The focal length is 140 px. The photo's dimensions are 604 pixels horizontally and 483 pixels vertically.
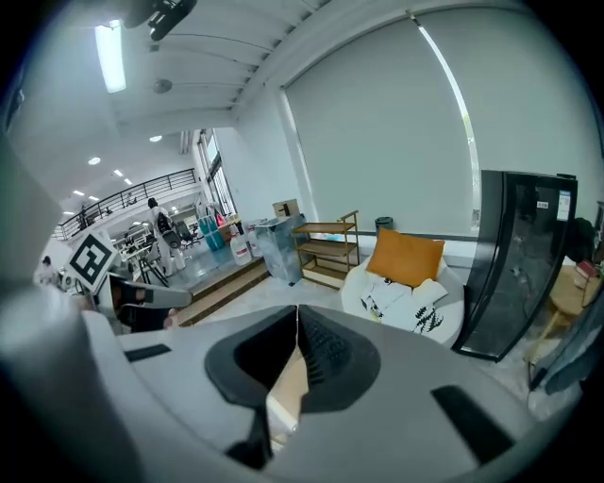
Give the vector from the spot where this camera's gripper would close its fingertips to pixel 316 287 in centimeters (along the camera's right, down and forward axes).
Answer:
(18.3, 52.2, 147.5)

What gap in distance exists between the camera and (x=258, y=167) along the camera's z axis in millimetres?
2111

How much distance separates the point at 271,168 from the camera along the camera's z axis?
6.230 ft

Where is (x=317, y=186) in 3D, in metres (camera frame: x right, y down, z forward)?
(0.206, -0.648, 1.740)

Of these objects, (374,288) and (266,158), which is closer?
(374,288)

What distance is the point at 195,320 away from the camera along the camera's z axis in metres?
1.383

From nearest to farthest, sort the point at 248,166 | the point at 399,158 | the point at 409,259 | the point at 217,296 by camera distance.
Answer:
the point at 409,259 < the point at 399,158 < the point at 217,296 < the point at 248,166

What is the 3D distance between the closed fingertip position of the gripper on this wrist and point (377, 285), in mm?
1132

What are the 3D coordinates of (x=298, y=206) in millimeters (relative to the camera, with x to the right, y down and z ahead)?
(-34, -409, 1836)

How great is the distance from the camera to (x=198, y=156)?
5.118 m

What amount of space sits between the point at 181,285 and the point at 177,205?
5935 mm

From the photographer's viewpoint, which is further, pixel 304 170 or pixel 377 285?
pixel 304 170

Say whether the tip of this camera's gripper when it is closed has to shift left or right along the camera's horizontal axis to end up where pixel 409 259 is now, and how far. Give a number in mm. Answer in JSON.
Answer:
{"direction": "right", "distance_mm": 810}

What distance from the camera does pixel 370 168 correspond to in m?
1.212

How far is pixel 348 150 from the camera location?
1277mm

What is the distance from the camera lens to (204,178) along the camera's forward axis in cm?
540.2

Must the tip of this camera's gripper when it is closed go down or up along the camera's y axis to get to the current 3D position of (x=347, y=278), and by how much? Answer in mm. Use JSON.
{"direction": "down", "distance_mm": 292}

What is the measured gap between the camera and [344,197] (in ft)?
5.054

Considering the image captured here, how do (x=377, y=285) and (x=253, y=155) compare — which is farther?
(x=253, y=155)

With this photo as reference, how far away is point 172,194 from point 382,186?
8075 mm

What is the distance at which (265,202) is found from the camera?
2345 millimetres

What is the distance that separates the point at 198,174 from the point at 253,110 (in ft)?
18.053

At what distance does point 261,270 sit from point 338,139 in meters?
1.996

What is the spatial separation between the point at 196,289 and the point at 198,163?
6147mm

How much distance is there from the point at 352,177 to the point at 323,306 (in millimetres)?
1330

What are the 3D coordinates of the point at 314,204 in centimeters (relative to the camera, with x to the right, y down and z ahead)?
(18.1, -44.8, 189.0)

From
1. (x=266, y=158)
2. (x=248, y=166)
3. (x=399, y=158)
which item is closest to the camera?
(x=399, y=158)
